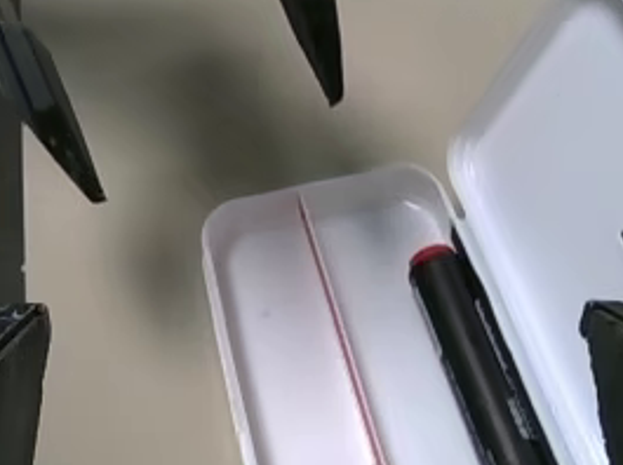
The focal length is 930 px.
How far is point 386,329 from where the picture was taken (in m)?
0.302

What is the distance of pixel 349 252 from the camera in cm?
32.3

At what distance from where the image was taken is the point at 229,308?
1.024ft

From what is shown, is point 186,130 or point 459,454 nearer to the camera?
point 459,454

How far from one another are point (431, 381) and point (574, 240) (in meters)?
0.060

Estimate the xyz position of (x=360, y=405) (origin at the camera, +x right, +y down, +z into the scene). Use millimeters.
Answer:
(15, 54, 286)

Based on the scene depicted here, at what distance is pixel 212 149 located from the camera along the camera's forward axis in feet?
1.171

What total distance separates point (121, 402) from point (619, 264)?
6.15 inches

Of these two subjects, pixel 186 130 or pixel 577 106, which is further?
pixel 186 130

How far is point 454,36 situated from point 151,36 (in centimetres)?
12.7

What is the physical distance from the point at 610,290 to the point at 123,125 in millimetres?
200

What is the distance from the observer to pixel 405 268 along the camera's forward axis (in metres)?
0.317

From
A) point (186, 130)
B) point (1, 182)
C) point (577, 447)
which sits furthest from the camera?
point (1, 182)

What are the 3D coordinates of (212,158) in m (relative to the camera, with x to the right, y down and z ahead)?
(-0.038, -0.028, 0.354)

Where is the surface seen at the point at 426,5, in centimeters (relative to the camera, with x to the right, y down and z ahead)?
(4.7, -9.5, 39.7)

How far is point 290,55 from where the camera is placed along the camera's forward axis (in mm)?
385

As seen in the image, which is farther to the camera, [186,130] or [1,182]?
[1,182]

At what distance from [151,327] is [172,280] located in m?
0.020

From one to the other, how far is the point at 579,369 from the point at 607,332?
0.157m

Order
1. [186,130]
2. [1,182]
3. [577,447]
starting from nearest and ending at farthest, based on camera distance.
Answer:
1. [577,447]
2. [186,130]
3. [1,182]

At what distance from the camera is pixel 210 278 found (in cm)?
31.3

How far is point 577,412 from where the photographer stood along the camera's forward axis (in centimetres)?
26.8

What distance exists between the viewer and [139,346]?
30.6cm
